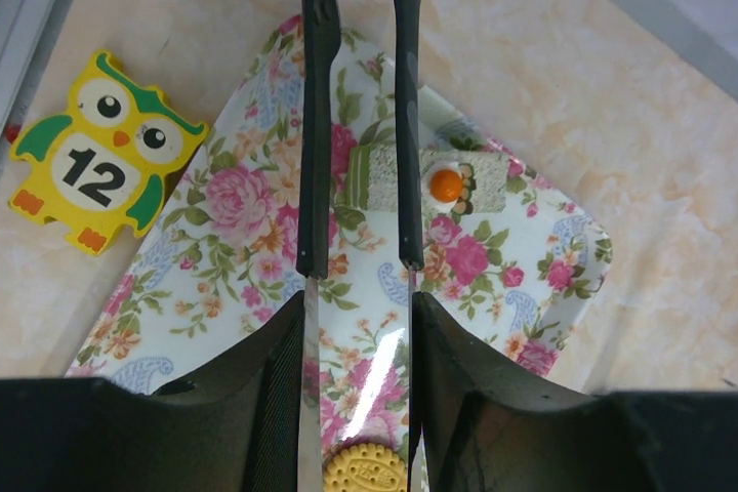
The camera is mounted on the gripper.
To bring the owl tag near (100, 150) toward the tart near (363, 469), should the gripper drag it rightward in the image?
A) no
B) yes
B
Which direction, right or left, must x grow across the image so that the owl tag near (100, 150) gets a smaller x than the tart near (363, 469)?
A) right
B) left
A
